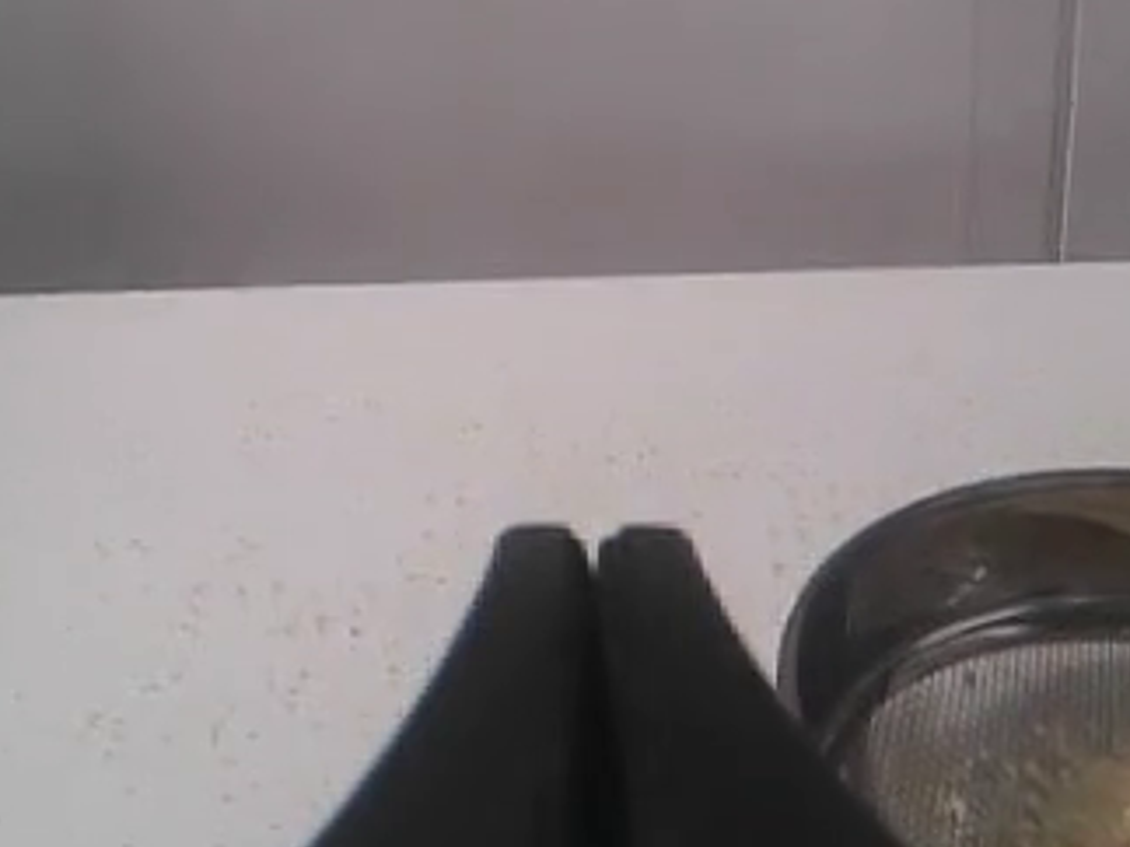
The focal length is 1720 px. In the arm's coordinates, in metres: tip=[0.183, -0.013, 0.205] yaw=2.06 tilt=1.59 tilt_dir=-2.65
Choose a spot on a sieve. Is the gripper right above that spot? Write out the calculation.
Sieve: at (1016, 621)
Spot straight below the gripper: below the image
Gap right in the image ≈ 0.124 m
Gap up in the image ≈ 0.302 m
Image right, in the arm's axes = (cos(yaw), sin(yaw)) = (cos(2.06), sin(2.06)) = (-0.470, 0.883)
Image up, in the arm's axes = (-sin(yaw), cos(yaw)) = (-0.883, -0.470)
Move = gap right × image right + gap up × image up = 0.124 × (-0.470, 0.883) + 0.302 × (-0.883, -0.470) = (-0.325, -0.032) m
New position = tip + move = (0.183, -0.013) + (-0.325, -0.032) = (-0.142, -0.045) m
Distance to move = √((-0.325)² + (-0.032)²) = 0.327 m
Lined up (within 0.02 m)? 0.327 ≥ 0.02, so no
